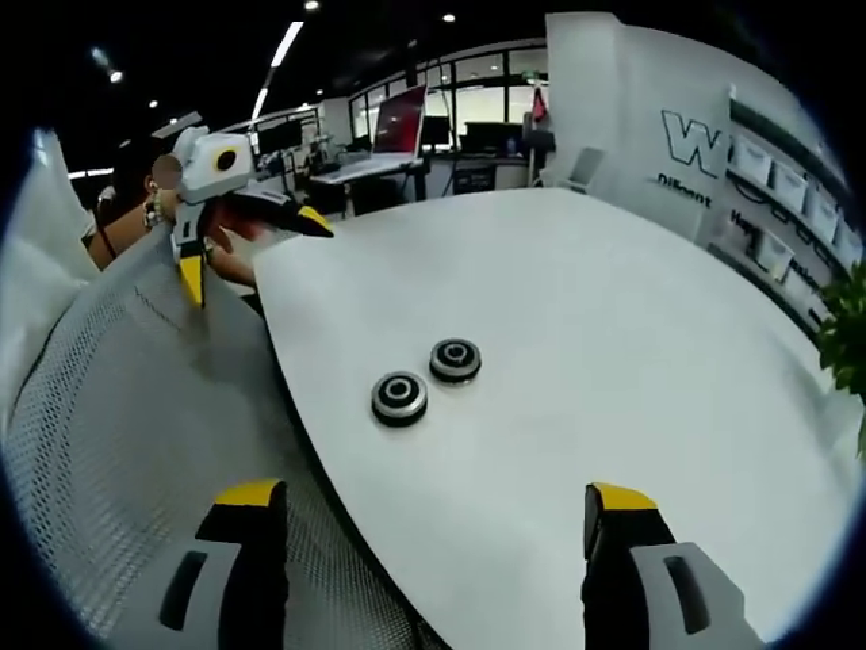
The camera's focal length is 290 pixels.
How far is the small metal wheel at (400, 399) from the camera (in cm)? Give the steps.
Real size ≈ 4.1 cm
Endpoints: (372, 399), (426, 399)
Size in the image = 426 - 372 = 54 px
Depth = focal length · real size / size in the image = 290 · 4.1 / 54 = 22.0 cm
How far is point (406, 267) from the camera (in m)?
0.406
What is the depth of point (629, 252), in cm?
50.0
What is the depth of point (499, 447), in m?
0.197
